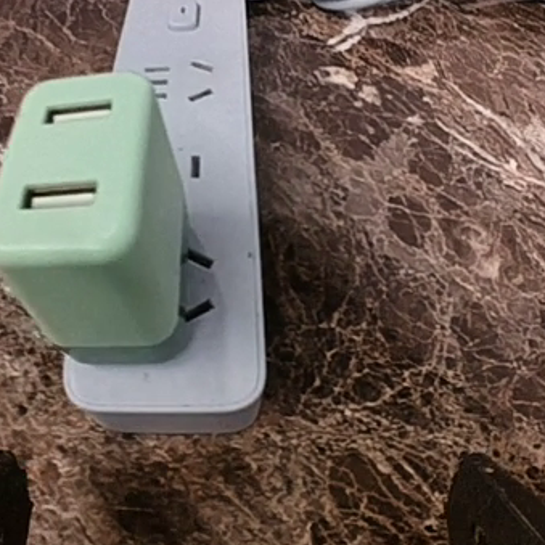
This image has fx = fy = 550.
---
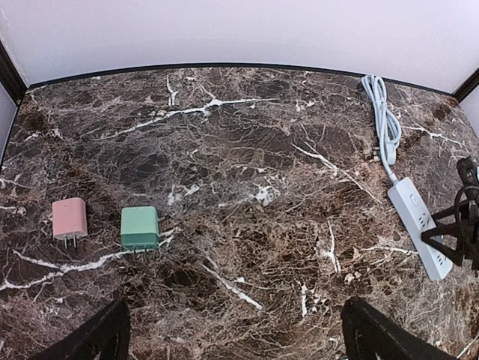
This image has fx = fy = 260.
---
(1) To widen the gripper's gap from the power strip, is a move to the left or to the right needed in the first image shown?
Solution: Right.
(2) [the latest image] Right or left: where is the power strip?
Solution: Right.
